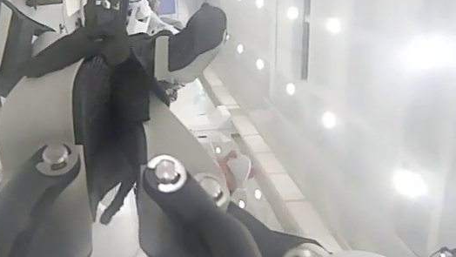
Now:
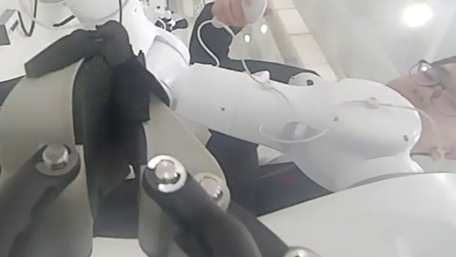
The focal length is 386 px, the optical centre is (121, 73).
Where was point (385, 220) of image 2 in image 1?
out of view
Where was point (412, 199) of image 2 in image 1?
out of view
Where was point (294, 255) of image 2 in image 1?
on the gripper
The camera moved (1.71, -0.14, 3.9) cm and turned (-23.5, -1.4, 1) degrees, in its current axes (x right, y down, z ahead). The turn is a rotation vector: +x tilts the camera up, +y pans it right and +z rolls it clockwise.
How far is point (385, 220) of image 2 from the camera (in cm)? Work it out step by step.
Same point in image 1: out of view, so can't triangulate
Estimated depth ≈ 31.6 cm
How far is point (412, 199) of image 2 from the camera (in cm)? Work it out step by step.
Same point in image 1: out of view, so can't triangulate
Estimated depth ≈ 33.0 cm
